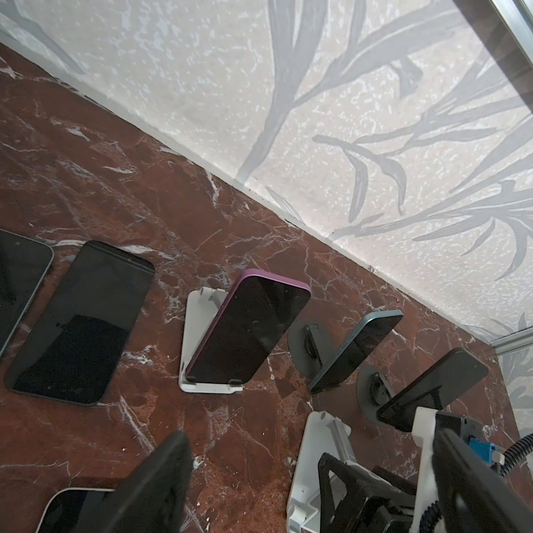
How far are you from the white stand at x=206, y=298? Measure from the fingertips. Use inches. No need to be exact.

12 in

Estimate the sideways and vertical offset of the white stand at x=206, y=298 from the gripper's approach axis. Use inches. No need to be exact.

left by 5 in, then down by 4 in

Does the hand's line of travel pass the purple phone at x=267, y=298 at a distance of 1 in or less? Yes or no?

no

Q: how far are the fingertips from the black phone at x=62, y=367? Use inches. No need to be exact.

11 in

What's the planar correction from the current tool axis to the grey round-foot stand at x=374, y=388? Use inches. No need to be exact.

right by 4 in, then down by 11 in

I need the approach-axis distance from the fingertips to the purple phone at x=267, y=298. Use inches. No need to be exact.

7 in

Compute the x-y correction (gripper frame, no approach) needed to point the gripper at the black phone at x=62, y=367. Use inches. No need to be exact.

left by 8 in, then down by 4 in

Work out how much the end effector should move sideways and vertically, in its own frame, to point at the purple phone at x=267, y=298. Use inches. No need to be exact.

left by 1 in, then down by 2 in

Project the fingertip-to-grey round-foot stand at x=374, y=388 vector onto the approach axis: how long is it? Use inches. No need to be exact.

12 in

